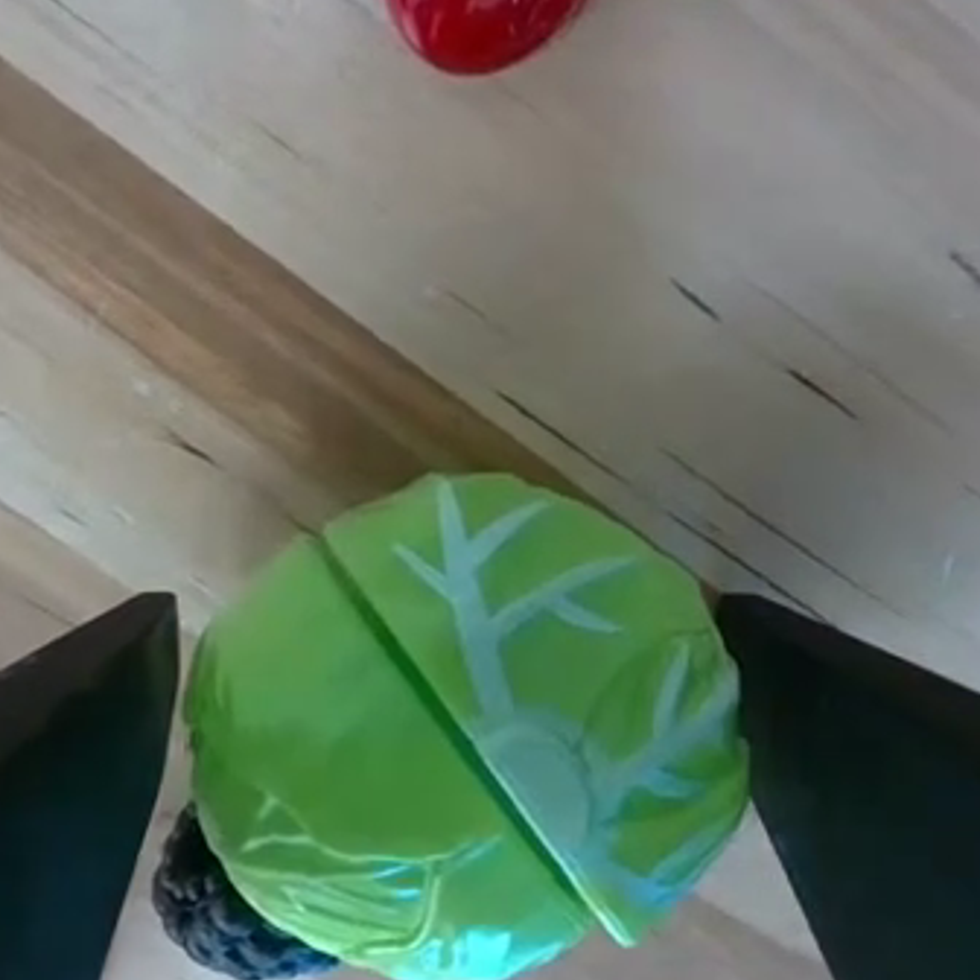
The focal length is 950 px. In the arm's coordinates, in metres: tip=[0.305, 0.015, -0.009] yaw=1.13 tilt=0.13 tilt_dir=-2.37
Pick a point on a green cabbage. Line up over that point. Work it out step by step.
Green cabbage: pixel (459, 730)
Where the gripper would land: (468, 642)
Gap right in the picture: about 0.000 m
Gap up in the picture: about 0.008 m (measured in the arm's xy plane; from this camera angle, the point appears below the landing spot)
Picture right, in the arm's axes = (cos(yaw), sin(yaw)) = (cos(1.13), sin(1.13)) = (0.427, 0.904)
Picture up, in the arm's axes = (-sin(yaw), cos(yaw)) = (-0.904, 0.427)
Move = gap right * picture right + gap up * picture up = 0.000 * (0.427, 0.904) + 0.008 * (-0.904, 0.427) = (-0.007, 0.003) m
Goal = tip + move = (0.305, 0.015) + (-0.007, 0.003) = (0.298, 0.018) m
Distance to move = sqrt((-0.007)^2 + 0.003^2) = 0.008 m
Lined up to begin with (within 0.02 m)? 0.008 < 0.02, so yes
